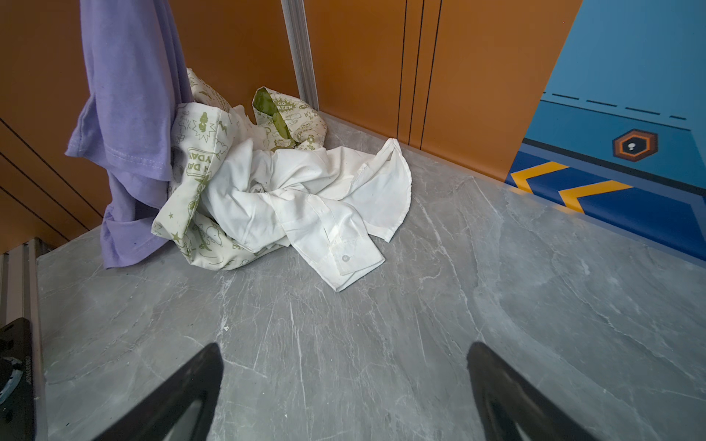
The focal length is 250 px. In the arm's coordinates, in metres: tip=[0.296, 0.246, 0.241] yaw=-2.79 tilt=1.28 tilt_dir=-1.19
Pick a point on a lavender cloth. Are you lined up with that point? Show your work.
Lavender cloth: pixel (136, 68)
Where the gripper would land if it went straight down: (362, 438)
Gap right in the picture: about -0.217 m
Gap up in the picture: about 0.261 m
Picture right, in the arm's axes = (cos(yaw), sin(yaw)) = (cos(-2.79), sin(-2.79)) = (-0.939, -0.344)
Picture up, in the arm's axes = (-sin(yaw), cos(yaw)) = (0.344, -0.939)
Move = gap right * picture right + gap up * picture up = -0.217 * (-0.939, -0.344) + 0.261 * (0.344, -0.939) = (0.294, -0.170) m
Target = tip + move = (0.296, 0.246) + (0.294, -0.170) = (0.590, 0.076) m
Length of the move = sqrt(0.294^2 + (-0.170)^2) = 0.340 m
Lined up (within 0.02 m)? 0.340 >= 0.02, so no
